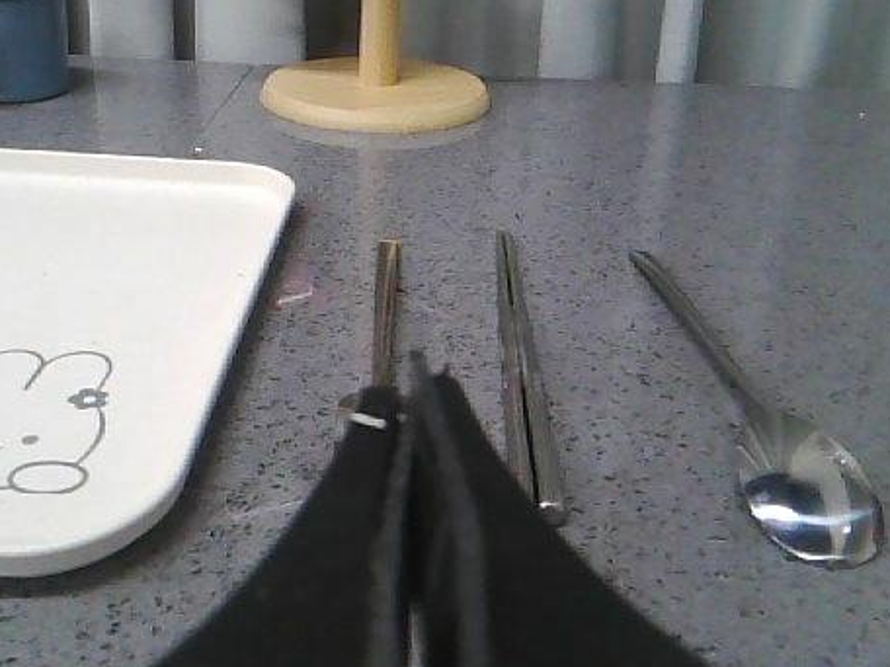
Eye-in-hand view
Claim one: the fork near <385, 293> sits left of the spoon near <762, 420>. Claim two: the fork near <385, 293> sits right of the spoon near <762, 420>. Which claim is false, the second claim or the first claim?
(1) the second claim
(2) the first claim

1

After rotating the frame by 180°, which direction from the fork near <385, 293>, left or right, would you look to find the spoon near <762, 420>?
(1) right
(2) left

2

Would pulling the tray near <12, 258> to the right bring it closer to the centre of the photo?
(1) yes
(2) no

1

Which side of the tray near <12, 258> would you tap to send it toward the middle of the picture, left or right?
(1) left
(2) right

1

